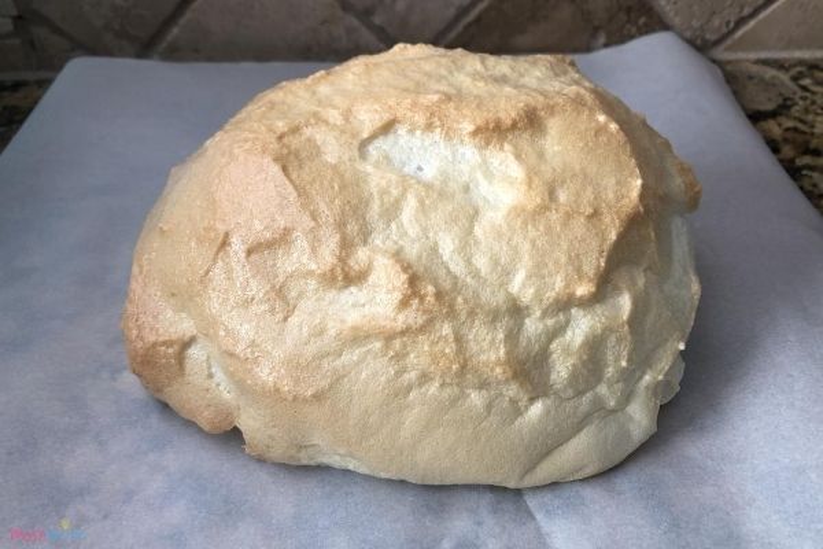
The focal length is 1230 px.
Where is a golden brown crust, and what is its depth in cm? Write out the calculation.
Position in the image: (424, 272)
Edge pixels: (132, 284), (692, 264)
Size in pixels = √((692 − 132)² + (284 − 264)²) = 560 px
Real size ≈ 19.0 cm
Depth = focal length × real size / size in pixels = 1230 × 19.0 / 560 = 41.7 cm
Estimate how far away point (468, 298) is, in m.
0.404
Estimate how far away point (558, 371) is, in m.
0.414
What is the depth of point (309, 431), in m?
0.416
